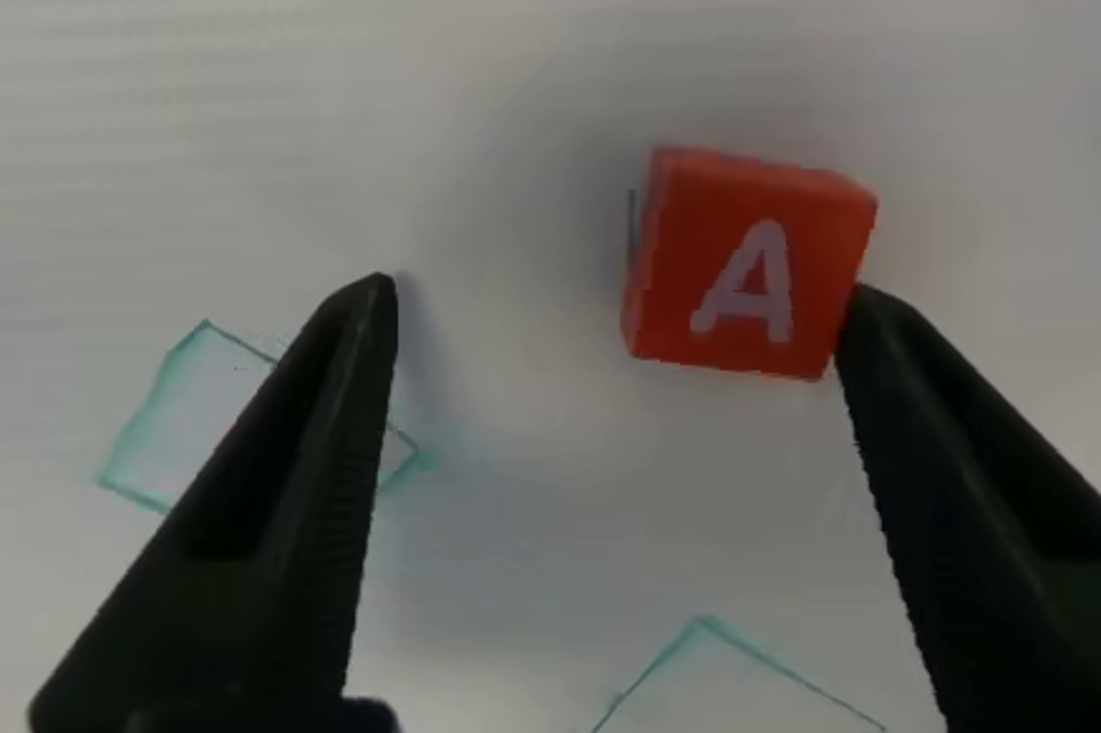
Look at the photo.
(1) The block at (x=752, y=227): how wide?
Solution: Something like 3.2 centimeters.
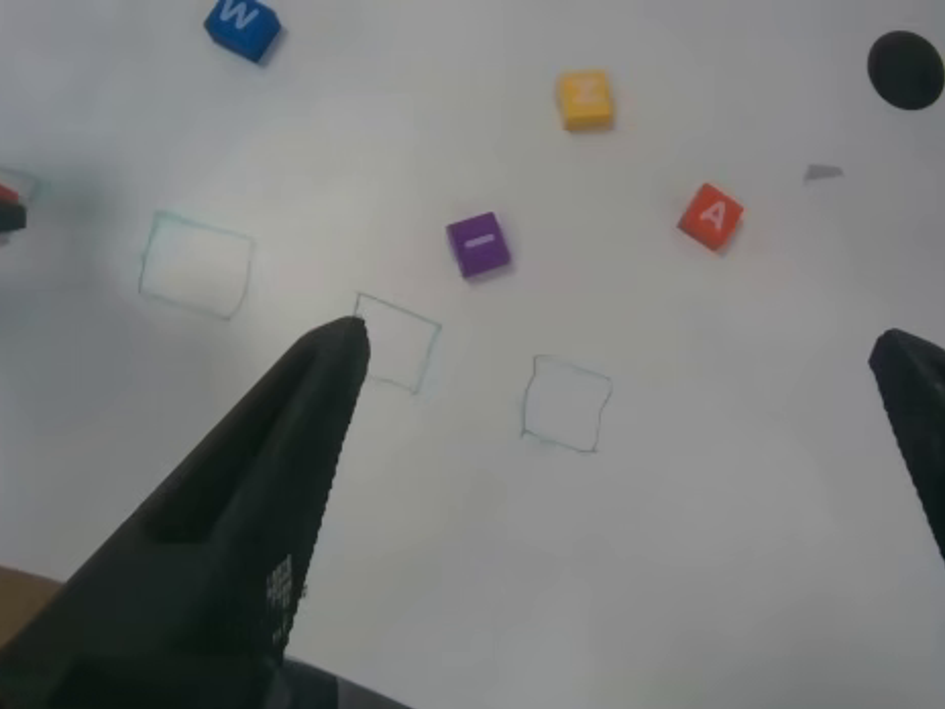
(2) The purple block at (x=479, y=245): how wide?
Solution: Something like 2.9 centimeters.
